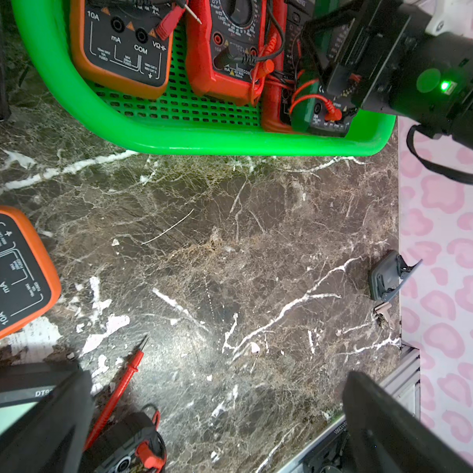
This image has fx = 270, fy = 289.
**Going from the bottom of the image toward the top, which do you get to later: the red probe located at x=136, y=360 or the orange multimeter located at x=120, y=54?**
The orange multimeter

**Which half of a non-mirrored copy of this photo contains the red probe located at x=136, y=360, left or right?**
Left

